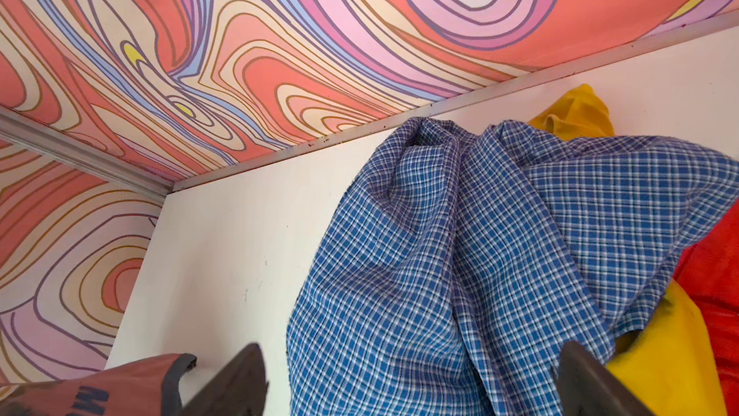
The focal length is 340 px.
How far past the fingertips, in the pointing direction, is the cloth at column 505, row 241 (mm)? Return JSON.
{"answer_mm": 117}
In order to align with the cloth at column 505, row 241, should the arm translate left or right? Return JSON.
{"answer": "right"}
